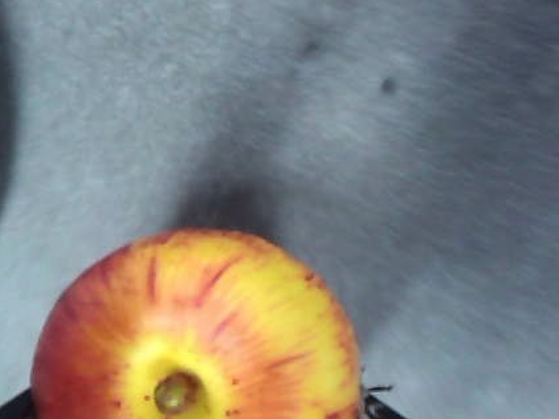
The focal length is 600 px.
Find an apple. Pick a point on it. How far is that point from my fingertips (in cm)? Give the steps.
Where the fingertips would meet: pixel (198, 402), depth ≈ 13.4 cm
Apple: pixel (195, 367), depth ≈ 10.9 cm
Ahead = object depth - fingertip depth = 10.9 - 13.4 = -2.5 cm
Right of the fingertips ≈ 0.0 cm
Down from the fingertips ≈ -1.1 cm
Straight-line distance = √(ahead² + right² + down²) = √((-2.5)² + 0.0² + (-1.1)²) = 2.7 cm
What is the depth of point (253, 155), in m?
0.177
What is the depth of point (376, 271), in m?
0.182
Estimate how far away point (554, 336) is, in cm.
18.4
